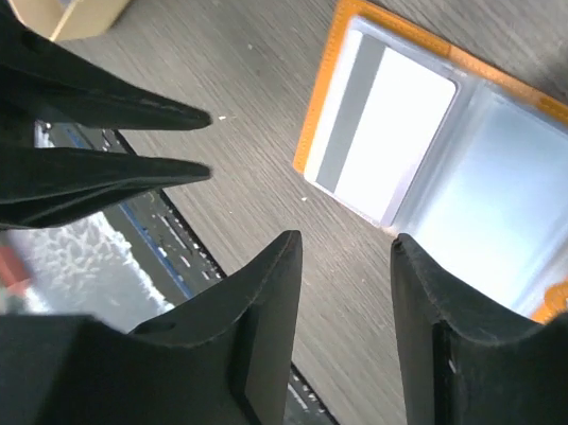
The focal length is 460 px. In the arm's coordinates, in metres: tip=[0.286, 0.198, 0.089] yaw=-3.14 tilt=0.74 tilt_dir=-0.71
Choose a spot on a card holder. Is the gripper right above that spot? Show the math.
Card holder: at (475, 167)
Where the gripper would land: (441, 171)
Error right in the image: about 0.015 m
Error up in the image: about 0.006 m
Image right, in the arm's axes = (cos(yaw), sin(yaw)) = (cos(-3.14), sin(-3.14)) = (-1.000, -0.002)
Image up, in the arm's axes = (-sin(yaw), cos(yaw)) = (0.002, -1.000)
Move = error right * image right + error up * image up = 0.015 * (-1.000, -0.002) + 0.006 * (0.002, -1.000) = (-0.015, -0.006) m
Goal = tip + move = (0.286, 0.198) + (-0.015, -0.006) = (0.271, 0.192) m
Distance to move = sqrt((-0.015)^2 + (-0.006)^2) = 0.016 m
Lined up (within 0.02 m)? 0.016 < 0.02, so yes
